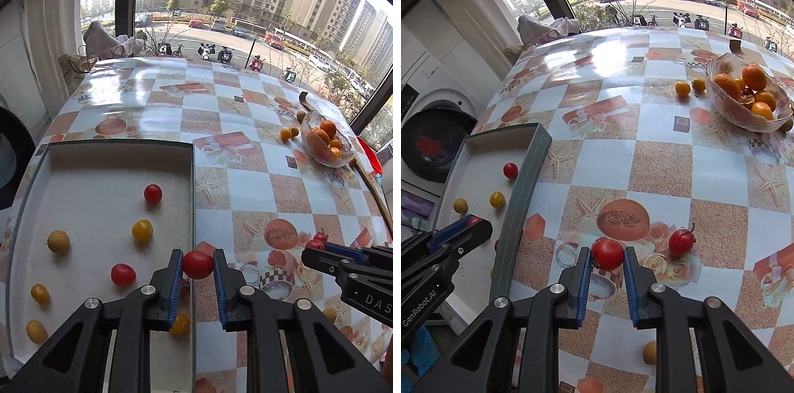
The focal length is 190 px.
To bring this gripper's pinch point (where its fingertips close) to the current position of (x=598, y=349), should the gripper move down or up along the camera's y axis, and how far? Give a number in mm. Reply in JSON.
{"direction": "down", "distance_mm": 111}

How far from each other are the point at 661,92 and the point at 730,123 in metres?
0.10

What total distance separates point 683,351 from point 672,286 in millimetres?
121

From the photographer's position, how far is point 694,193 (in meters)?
0.17

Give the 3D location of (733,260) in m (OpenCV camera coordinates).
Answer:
(0.129, 0.059, 0.133)

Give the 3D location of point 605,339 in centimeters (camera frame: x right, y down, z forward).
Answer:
(0.6, 14.2, 14.5)

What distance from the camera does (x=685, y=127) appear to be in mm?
194

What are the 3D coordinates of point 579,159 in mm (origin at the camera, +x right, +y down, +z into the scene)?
(-22, -45, 222)

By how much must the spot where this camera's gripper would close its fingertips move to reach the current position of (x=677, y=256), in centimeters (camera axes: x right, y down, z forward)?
(6.7, 1.1, 2.6)

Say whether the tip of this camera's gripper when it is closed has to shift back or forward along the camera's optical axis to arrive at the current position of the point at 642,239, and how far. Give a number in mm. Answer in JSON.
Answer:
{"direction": "forward", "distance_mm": 42}

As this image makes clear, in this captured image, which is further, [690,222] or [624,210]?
[624,210]

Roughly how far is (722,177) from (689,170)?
0.125 feet

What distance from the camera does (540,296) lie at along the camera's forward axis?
6.8 centimetres

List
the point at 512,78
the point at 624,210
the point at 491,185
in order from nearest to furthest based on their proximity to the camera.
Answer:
the point at 624,210 < the point at 491,185 < the point at 512,78

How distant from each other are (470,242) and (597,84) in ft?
0.92

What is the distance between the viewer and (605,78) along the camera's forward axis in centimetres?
26.5

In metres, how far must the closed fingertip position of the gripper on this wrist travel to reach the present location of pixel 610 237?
0.05

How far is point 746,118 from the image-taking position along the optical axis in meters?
0.14

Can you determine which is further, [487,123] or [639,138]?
[487,123]

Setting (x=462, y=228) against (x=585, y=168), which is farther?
(x=585, y=168)

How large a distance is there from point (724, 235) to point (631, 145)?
0.14m

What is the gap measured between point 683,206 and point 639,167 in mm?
61

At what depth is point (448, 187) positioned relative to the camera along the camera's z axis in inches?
10.62

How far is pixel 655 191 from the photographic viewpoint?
18.1cm

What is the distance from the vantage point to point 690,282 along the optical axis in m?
0.14

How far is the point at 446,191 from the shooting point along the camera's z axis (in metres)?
0.27

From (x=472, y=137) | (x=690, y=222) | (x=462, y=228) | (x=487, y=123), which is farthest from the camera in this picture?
(x=487, y=123)
